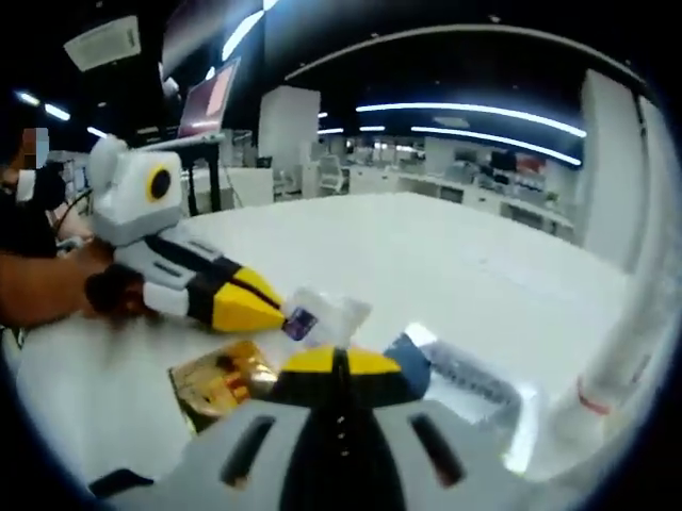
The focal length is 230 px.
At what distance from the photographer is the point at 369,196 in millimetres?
730

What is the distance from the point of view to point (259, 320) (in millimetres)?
138

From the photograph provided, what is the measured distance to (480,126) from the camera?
11.595ft

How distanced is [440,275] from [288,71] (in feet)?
15.158

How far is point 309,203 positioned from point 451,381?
0.517m

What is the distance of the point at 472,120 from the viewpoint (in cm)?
358.8

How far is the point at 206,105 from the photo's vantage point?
0.474 m

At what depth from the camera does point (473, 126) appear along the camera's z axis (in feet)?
11.899

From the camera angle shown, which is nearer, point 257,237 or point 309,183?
point 257,237

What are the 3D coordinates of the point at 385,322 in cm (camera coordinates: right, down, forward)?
(3.5, 5.5, 16.7)

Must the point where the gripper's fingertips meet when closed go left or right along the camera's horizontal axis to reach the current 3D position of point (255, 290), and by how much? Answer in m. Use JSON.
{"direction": "left", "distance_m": 0.071}

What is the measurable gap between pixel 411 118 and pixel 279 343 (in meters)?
5.551

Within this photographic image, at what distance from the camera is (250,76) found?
10.165 ft

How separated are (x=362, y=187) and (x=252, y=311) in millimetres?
2857

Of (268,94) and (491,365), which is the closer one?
(491,365)

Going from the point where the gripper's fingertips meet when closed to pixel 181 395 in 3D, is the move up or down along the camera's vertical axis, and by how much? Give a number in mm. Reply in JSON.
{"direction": "down", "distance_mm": 28}

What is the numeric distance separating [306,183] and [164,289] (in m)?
3.768

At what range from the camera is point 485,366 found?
0.380ft

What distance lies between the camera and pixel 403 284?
0.222 meters

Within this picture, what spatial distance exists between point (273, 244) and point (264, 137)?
14.879 feet

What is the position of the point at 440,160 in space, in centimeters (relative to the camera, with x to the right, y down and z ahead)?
(224.5, -205.0, 435.6)

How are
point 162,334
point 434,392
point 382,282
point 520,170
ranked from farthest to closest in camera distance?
point 520,170 → point 382,282 → point 162,334 → point 434,392

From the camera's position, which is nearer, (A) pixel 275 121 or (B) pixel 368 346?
(B) pixel 368 346

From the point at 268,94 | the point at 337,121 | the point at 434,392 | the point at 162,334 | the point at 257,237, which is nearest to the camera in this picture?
the point at 434,392

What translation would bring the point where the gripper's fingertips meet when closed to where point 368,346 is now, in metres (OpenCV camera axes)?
(0.008, 0.010, 0.016)

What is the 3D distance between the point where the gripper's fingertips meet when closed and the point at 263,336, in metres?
0.067

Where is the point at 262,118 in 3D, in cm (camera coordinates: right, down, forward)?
(-161.2, -278.1, 388.3)
